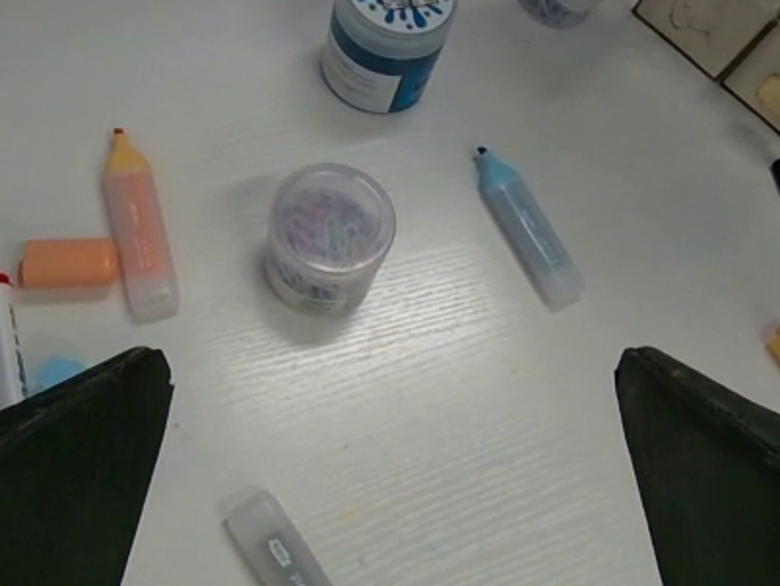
Teleop here, how wide is the orange cap @ column 55, row 262 so I can set the jaws?
Answer: 23 mm
Planning a pinch grasp on the orange marker @ column 132, row 198: how wide is it?
Answer: 23 mm
Estimate, in the real 3D scene, the distance from the orange marker @ column 132, row 198 to the orange cap @ column 55, row 262.
Answer: 48 mm
depth check: the light-blue marker @ column 513, row 204 vs the orange marker @ column 132, row 198, which is farther
Answer: the light-blue marker
